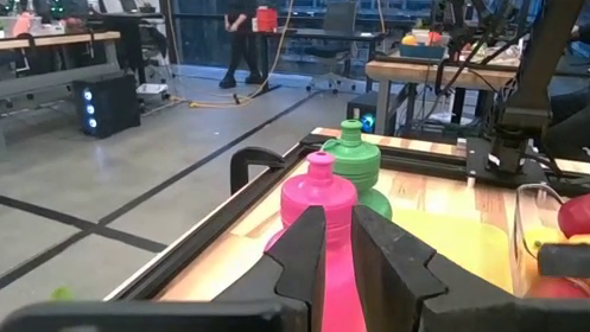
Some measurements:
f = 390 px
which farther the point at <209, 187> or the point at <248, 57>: The point at <248, 57>.
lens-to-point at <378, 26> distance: 4.48 m.
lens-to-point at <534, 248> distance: 0.33 m.
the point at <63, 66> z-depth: 3.43 m.
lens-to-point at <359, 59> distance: 4.63 m.
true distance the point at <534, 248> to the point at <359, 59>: 4.54 m.
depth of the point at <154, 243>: 1.98 m.
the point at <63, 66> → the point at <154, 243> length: 2.36 m.
